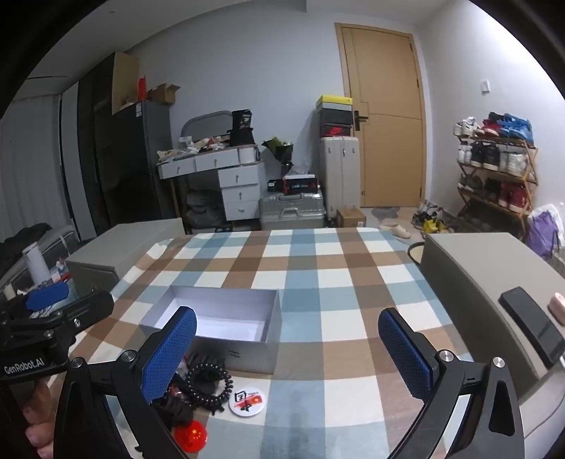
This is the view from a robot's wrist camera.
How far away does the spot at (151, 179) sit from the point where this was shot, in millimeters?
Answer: Roughly 1681 millimeters
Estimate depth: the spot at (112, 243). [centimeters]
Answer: Roughly 57.7 centimeters
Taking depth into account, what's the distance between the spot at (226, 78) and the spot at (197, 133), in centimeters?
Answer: Roughly 66.2 centimeters
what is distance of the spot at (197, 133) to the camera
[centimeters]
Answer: Roughly 187.8 centimeters
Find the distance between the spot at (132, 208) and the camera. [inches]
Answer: Roughly 72.6 inches
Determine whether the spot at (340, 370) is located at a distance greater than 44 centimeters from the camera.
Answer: Nope
